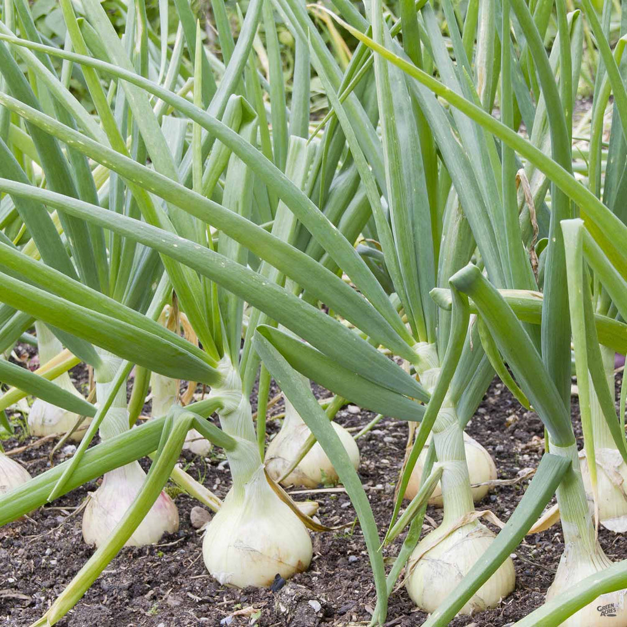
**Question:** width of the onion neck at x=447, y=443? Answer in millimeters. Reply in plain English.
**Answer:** In reality, the onion neck at x=447, y=443 is 22 mm wide.

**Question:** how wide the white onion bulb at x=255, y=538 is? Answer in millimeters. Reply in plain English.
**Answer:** The width of the white onion bulb at x=255, y=538 is 80 mm.

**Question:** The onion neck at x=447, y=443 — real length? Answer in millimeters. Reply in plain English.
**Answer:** Tip to tip, the onion neck at x=447, y=443 measures about 132 mm.

